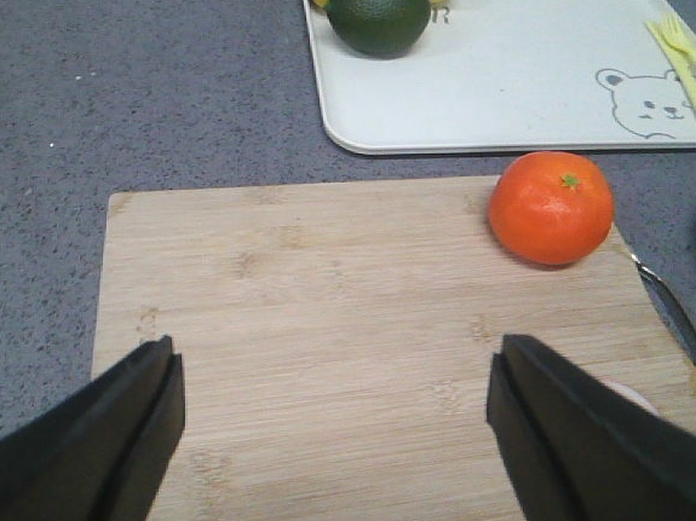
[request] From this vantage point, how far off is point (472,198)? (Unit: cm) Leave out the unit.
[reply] 40.8
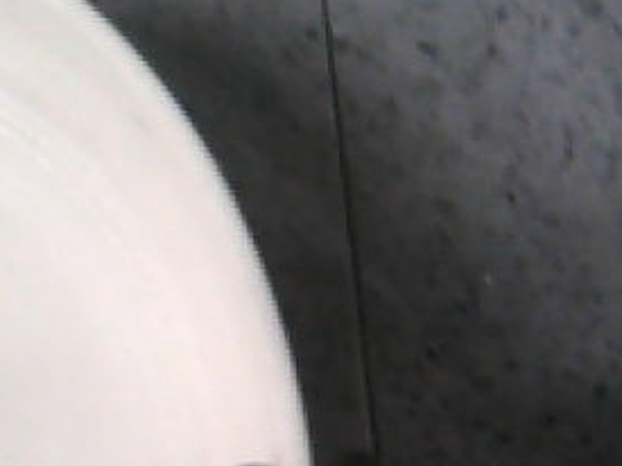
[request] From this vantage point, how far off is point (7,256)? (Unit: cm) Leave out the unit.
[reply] 15.4
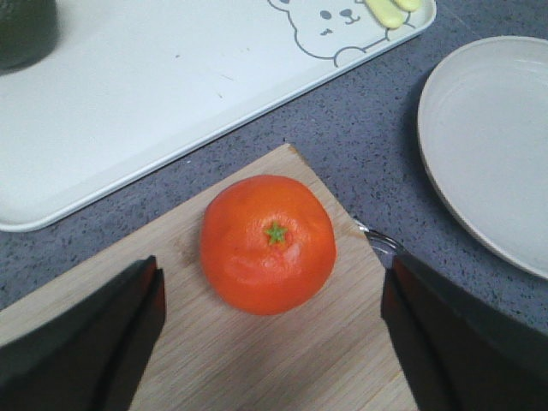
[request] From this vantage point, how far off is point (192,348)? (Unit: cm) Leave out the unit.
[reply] 22.3
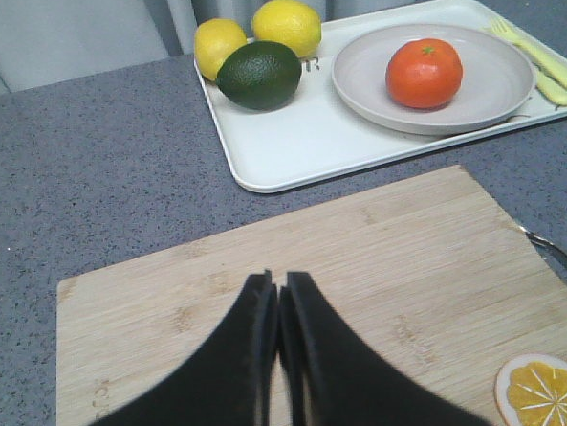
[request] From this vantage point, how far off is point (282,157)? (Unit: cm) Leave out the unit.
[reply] 43.7
